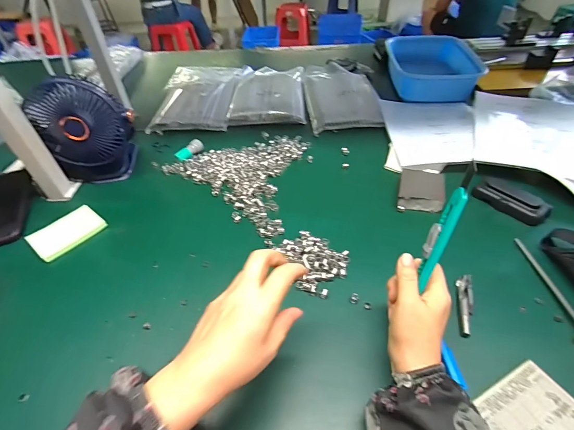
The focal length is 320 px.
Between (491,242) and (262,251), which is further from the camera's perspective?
(491,242)

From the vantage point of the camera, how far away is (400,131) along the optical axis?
2.334 feet

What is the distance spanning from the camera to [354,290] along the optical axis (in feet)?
1.362

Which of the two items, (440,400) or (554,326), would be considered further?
(554,326)

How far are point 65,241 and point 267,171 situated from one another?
13.85 inches

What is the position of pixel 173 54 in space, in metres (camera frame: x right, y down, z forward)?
(-0.416, -0.588, 1.180)

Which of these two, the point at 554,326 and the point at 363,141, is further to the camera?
the point at 363,141

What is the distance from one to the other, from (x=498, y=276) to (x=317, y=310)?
0.263 metres

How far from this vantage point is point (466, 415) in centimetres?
25.3

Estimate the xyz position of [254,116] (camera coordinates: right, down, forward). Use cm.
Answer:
(-7.8, -23.5, 76.7)

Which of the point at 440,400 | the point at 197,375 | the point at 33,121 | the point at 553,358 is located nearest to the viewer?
the point at 197,375

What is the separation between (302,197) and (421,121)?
40.0cm

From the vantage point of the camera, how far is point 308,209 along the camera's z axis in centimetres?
54.4

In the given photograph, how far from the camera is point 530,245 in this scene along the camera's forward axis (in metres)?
0.457

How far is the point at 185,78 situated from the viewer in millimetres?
907

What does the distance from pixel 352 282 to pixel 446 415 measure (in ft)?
0.620

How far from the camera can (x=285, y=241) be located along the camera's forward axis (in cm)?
47.5

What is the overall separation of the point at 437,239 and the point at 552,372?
0.231 meters

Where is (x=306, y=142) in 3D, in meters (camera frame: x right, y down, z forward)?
(0.041, -0.155, 0.685)

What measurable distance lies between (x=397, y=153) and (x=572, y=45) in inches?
35.05

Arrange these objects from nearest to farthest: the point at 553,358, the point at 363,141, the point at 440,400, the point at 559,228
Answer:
the point at 440,400
the point at 553,358
the point at 559,228
the point at 363,141

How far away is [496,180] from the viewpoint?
21.74 inches

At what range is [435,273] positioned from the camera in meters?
0.327
